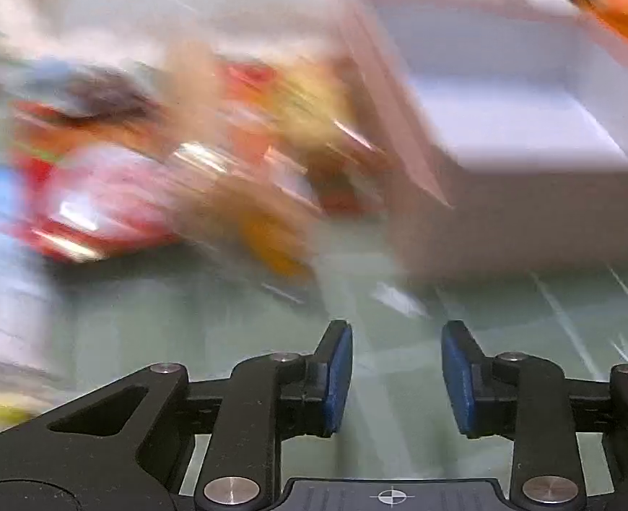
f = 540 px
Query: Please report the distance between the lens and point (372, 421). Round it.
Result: about 19 cm
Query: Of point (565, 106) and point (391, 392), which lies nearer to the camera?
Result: point (391, 392)
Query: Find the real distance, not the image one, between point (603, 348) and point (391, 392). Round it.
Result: about 10 cm
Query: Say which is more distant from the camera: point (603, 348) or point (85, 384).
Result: point (603, 348)
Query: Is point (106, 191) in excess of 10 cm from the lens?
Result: yes
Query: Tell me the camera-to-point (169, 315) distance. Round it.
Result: about 21 cm
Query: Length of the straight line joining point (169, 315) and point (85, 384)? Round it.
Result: about 4 cm
